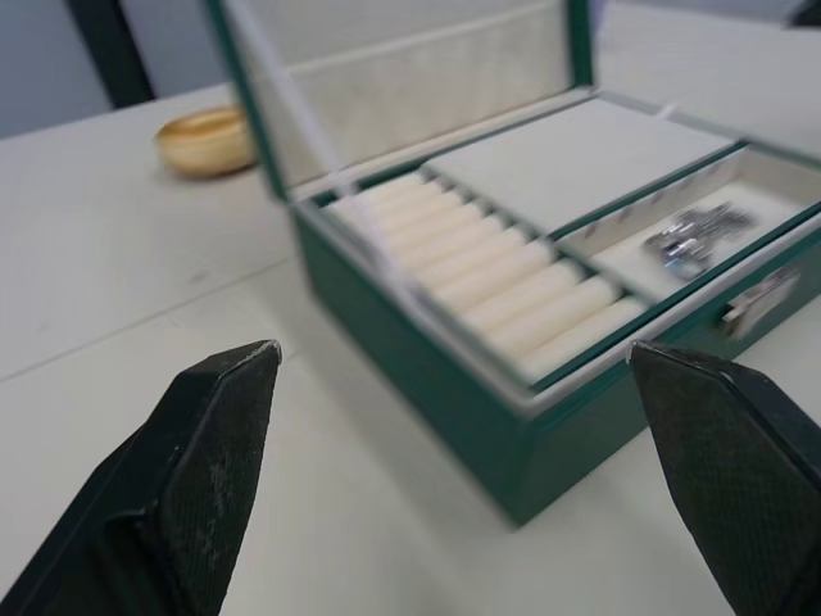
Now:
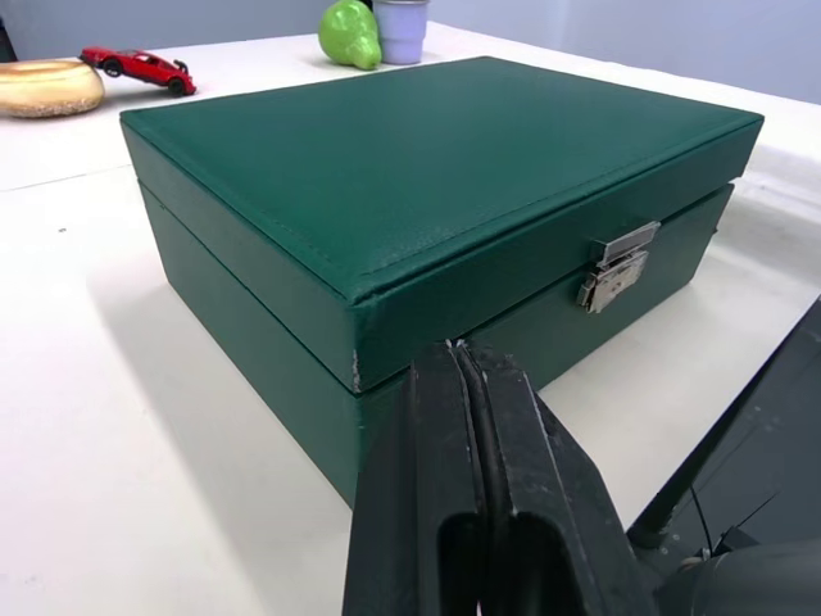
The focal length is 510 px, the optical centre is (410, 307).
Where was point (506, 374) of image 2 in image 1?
on the gripper
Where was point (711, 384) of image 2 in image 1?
out of view
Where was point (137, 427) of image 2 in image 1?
out of view
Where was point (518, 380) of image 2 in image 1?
on the gripper
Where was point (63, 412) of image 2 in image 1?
out of view
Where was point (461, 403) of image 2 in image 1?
on the gripper
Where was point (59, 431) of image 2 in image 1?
out of view
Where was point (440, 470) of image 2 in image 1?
on the gripper
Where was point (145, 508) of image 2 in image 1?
out of view
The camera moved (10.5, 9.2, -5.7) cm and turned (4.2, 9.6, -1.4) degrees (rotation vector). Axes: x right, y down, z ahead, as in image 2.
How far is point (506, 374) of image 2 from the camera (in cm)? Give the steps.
Match in image 1: it moves with the camera, so can't triangulate
Depth by eye ≈ 7.5 cm
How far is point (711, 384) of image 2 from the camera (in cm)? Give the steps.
Match in image 1: out of view, so can't triangulate
Depth by eye ≈ 20.6 cm
